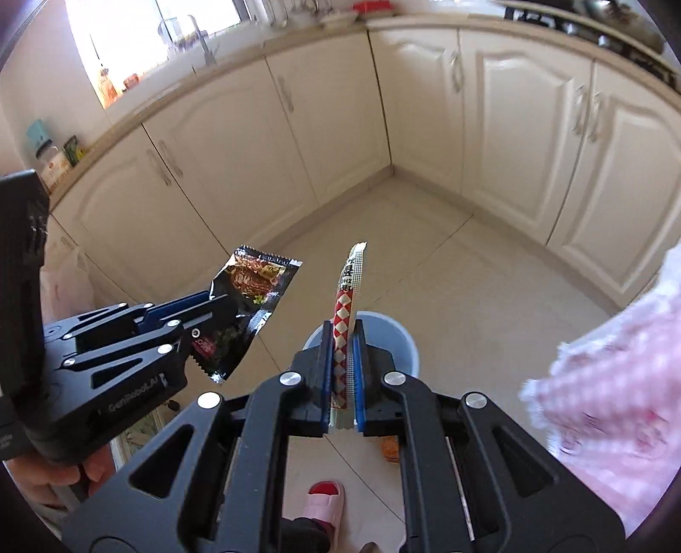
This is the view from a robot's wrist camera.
how far between point column 141, row 343 and point column 130, row 280
I need it in millimetres.

approx 960 millimeters

Along the viewing direction, how far away is point column 141, row 343, in millimetres?

Roughly 75 millimeters from the viewpoint.

Depth reading at point column 265, row 366, in millimetres?

Approximately 796 millimeters.

Measure how far point column 232, row 381 and point column 493, row 155 are from each other. I need it in millimetres.

Around 1164 millimeters.

How far away from the viewer does point column 493, row 155 sit, in millimetres?

Approximately 720 millimeters.

